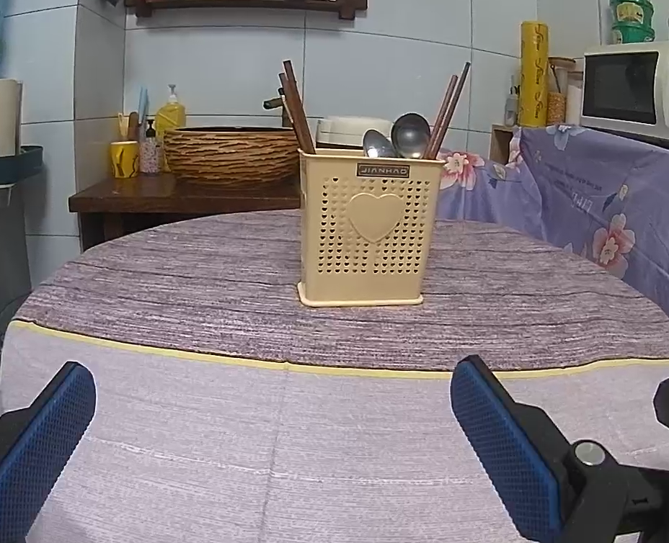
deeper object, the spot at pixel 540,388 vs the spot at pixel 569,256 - The spot at pixel 569,256
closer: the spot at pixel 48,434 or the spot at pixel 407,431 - The spot at pixel 48,434
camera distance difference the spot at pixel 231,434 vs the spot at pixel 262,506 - 2.1 inches
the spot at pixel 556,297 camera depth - 19.8 inches
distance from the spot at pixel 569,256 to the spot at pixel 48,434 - 29.0 inches
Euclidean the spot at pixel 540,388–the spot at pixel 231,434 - 9.6 inches
